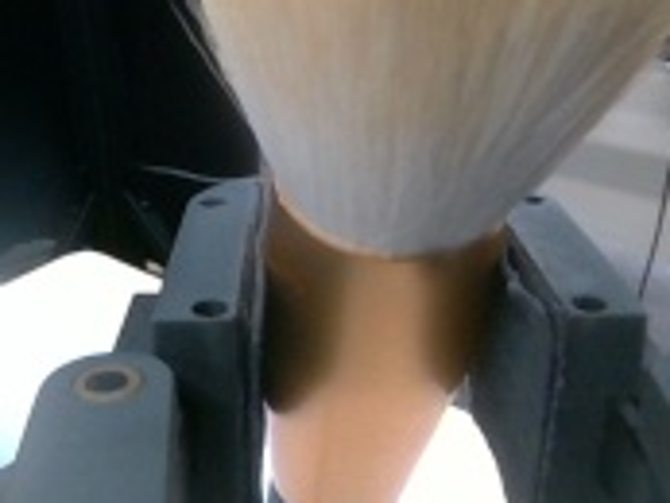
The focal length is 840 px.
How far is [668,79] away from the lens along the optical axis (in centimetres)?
132.3

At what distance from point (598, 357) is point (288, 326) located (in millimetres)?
33

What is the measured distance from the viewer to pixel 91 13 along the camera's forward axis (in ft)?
4.751

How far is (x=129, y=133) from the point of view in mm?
1557

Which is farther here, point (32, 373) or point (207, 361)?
point (32, 373)

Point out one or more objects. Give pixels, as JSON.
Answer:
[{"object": "brush", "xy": [451, 5]}]

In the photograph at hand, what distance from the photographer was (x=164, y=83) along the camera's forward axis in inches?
56.94

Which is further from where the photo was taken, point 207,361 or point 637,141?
point 637,141

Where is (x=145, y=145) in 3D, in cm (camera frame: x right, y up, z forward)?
(-35.5, 19.9, 154.4)

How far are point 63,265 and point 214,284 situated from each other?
60.8 centimetres

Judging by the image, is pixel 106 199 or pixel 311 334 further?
pixel 106 199

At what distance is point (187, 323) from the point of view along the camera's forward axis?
0.076 meters

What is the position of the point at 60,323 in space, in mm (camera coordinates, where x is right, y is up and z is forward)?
(-184, -48, 558)

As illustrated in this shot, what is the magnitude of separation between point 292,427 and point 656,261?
148.1 centimetres

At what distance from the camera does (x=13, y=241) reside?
5.284 ft

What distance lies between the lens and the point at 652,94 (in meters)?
1.347

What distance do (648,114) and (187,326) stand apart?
140.7 cm

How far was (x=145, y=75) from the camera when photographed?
146.5 cm
